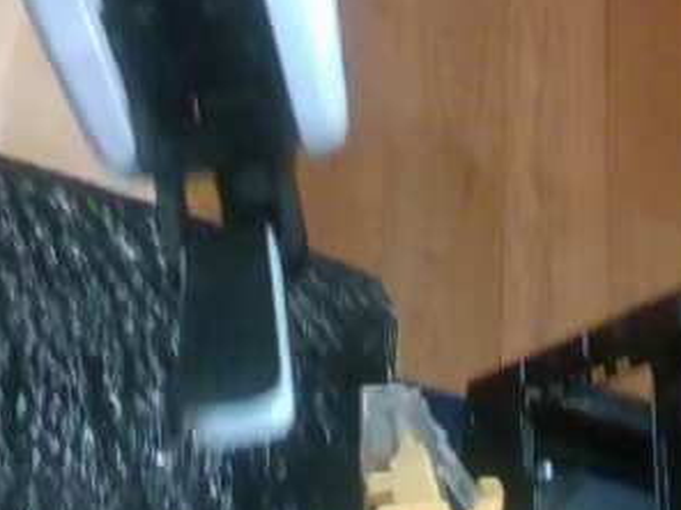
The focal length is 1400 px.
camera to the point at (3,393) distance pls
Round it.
0.51m
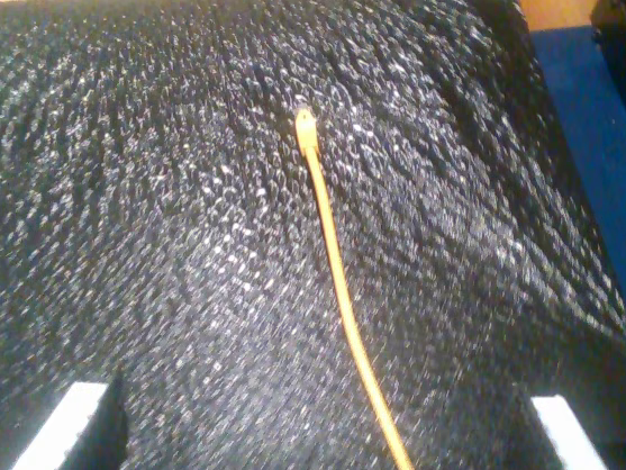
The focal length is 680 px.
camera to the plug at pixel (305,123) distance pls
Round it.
0.43m
